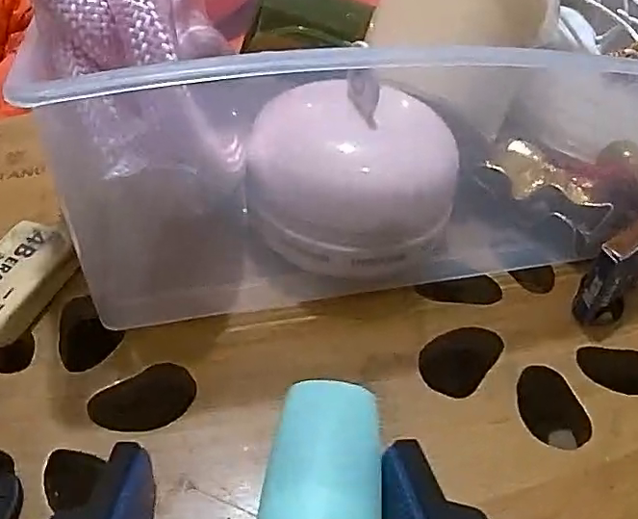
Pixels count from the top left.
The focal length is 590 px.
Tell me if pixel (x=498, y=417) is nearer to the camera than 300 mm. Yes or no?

yes

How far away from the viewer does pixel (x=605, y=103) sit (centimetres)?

13.6 cm

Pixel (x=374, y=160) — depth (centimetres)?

13.2 cm

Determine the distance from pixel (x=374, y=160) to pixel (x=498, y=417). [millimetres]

70 mm

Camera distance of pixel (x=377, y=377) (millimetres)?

147 mm

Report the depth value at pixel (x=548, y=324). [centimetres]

16.5 cm

